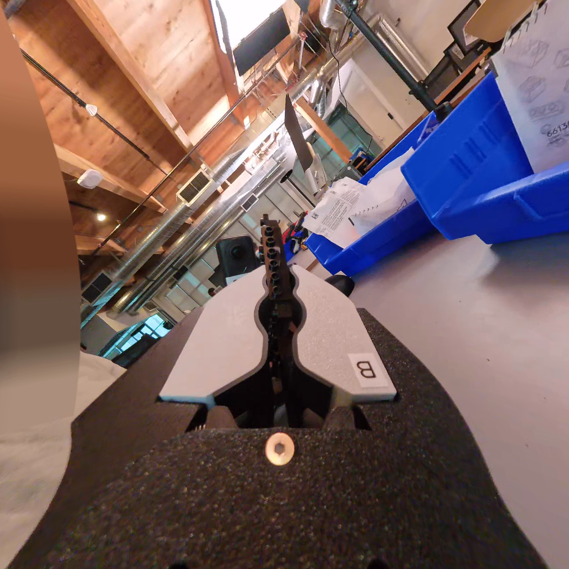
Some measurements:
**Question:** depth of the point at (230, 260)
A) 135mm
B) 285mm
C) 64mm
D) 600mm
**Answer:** B

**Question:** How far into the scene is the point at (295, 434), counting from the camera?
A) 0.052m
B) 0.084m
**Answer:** A

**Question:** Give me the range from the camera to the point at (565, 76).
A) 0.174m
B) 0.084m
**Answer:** A

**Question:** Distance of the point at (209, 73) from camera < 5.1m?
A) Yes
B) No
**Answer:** A

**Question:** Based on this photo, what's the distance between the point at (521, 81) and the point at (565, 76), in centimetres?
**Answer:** 2.8cm

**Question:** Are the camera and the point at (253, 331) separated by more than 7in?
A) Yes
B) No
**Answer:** B

